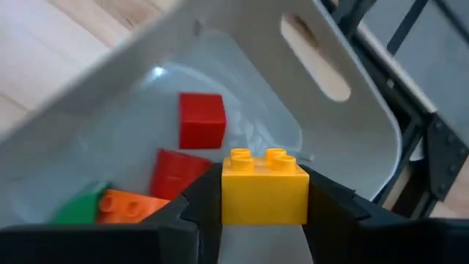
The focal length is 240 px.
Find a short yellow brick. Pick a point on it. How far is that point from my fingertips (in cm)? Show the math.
Where the fingertips would meet: pixel (261, 174), depth ~ 10.9 cm
Short yellow brick: pixel (264, 192), depth ~ 8.7 cm
Forward = object depth - fingertip depth = 8.7 - 10.9 = -2.2 cm
Right of the fingertips ~ -0.1 cm
Down from the fingertips ~ 0.3 cm
Straight-line distance = sqrt(forward**2 + right**2 + down**2) = sqrt((-2.2)**2 + (-0.1)**2 + 0.3**2) = 2.2 cm
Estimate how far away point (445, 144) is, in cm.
23.1
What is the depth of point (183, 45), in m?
0.173
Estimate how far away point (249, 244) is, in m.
0.187
